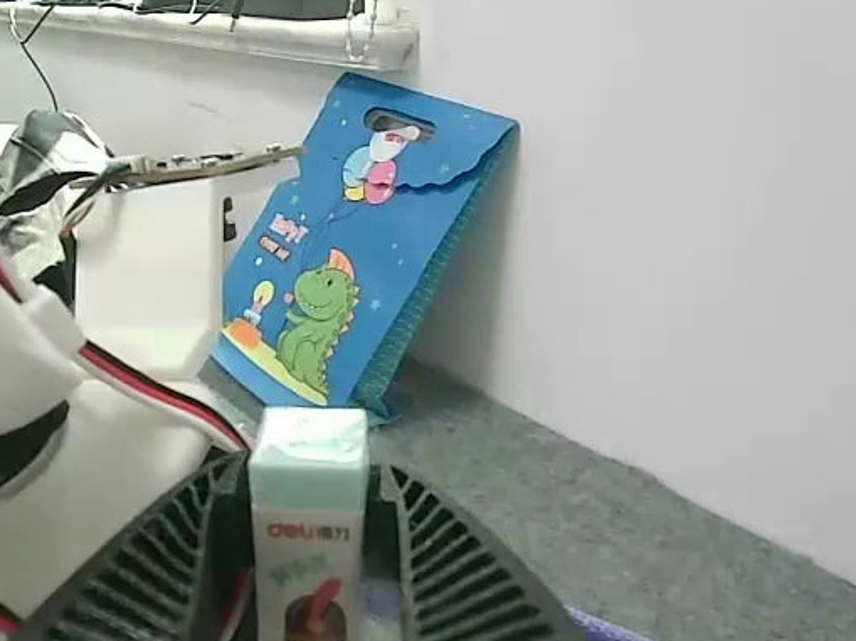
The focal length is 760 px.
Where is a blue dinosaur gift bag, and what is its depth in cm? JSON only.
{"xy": [352, 256], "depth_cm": 59.7}
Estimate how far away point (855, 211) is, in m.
0.392
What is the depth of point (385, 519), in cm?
11.7
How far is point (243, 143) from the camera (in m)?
0.875
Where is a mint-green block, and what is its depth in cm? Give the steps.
Location: (308, 584)
Opposite edges: (256, 570), (360, 570)
Size in the image = 360 - 256 = 104 px
Physical size ~ 1.7 cm
Depth = focal length * physical size / size in the image = 760 * 1.7 / 104 = 12.4 cm
